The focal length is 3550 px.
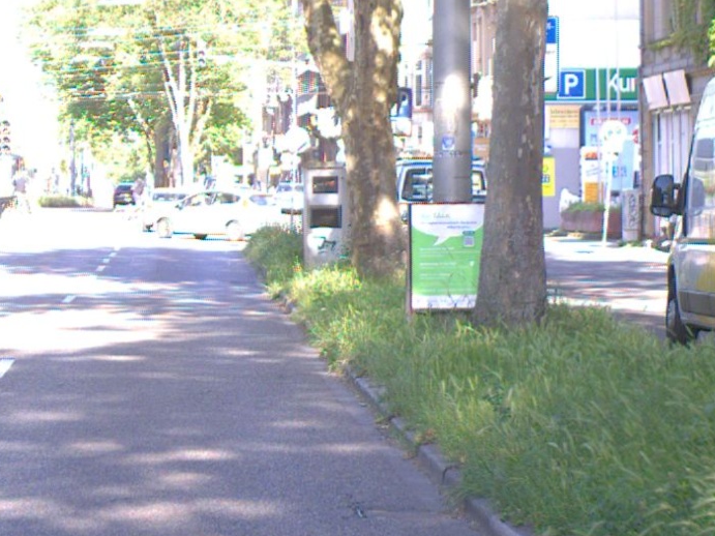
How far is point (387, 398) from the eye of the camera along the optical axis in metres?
25.1

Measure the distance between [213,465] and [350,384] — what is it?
7698 mm

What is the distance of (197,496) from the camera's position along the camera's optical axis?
17431 mm

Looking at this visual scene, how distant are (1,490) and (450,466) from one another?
2.98 m

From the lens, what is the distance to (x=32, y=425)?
71.6ft

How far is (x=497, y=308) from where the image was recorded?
1140 inches

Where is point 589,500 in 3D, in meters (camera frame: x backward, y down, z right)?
(-13.91, 0.90, 0.90)

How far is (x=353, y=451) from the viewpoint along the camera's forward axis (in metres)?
20.5

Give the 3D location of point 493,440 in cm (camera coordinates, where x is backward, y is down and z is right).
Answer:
(-1833, 88, 70)

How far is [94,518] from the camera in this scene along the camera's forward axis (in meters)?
16.0

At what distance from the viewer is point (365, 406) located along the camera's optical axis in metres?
24.3

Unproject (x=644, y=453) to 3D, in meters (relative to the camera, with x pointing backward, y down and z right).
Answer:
(-14.53, 0.75, 1.17)

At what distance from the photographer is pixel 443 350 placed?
85.8 ft

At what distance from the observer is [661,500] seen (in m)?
12.4

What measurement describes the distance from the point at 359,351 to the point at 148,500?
45.5 feet
